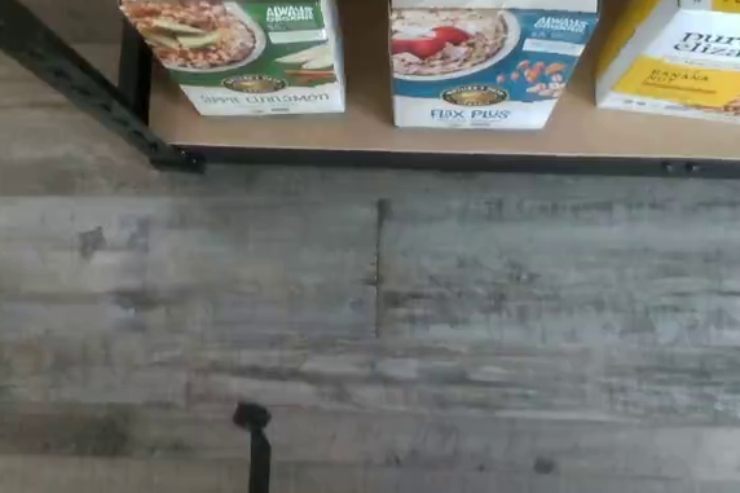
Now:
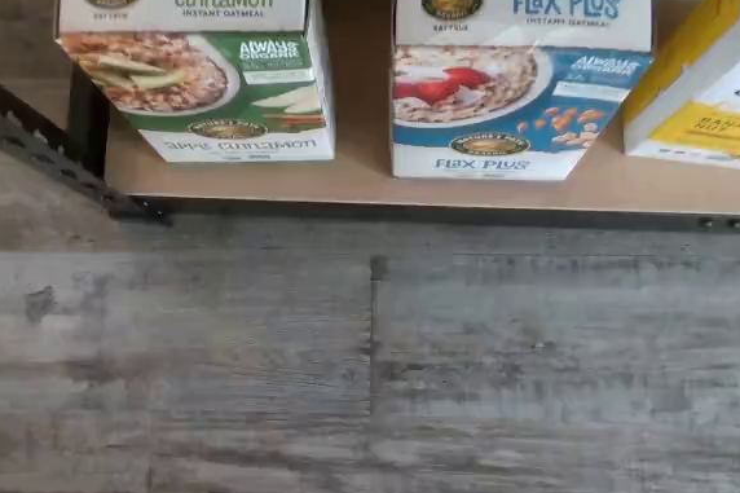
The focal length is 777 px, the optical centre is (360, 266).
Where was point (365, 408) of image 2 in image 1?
[372, 331]
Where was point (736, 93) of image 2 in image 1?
[675, 48]
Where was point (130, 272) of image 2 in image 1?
[169, 214]
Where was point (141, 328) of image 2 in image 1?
[179, 262]
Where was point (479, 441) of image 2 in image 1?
[470, 359]
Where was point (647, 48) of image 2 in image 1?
[593, 9]
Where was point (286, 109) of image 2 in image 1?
[303, 65]
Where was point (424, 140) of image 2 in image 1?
[419, 91]
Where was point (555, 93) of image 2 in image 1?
[524, 49]
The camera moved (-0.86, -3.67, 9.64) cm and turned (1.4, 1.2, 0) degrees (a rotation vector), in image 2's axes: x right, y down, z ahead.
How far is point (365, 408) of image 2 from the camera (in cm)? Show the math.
Same point in image 1: (372, 331)
Lens distortion: small
Without the rotation = (372, 331) rotated by (-1.4, -1.2, 0) degrees = (356, 350)
Parallax in y = 350 - 408 = -58 px
Pixels from centre = 350 - 266 = 84 px
Depth = (focal length * move down - pixels from centre * move ahead) / parallax = (777 * (-3.67) - 84 * 9.64) / (-58) = (-2851.59 - 809.76) / (-58) = -3661.35 / (-58) = 63.1 cm
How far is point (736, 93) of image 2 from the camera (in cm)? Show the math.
Same point in image 1: (675, 48)
Lens distortion: small
Without the rotation = (675, 48) rotated by (-1.4, -1.2, 0) degrees = (654, 70)
Parallax in x = 654 - 736 = -82 px
Pixels from centre = 654 - 360 = 294 px
Depth = (focal length * move right - pixels from centre * move ahead) / parallax = (777 * (-0.86) - 294 * 9.64) / (-82) = (-668.22 - 2834.16) / (-82) = -3502.38 / (-82) = 42.7 cm
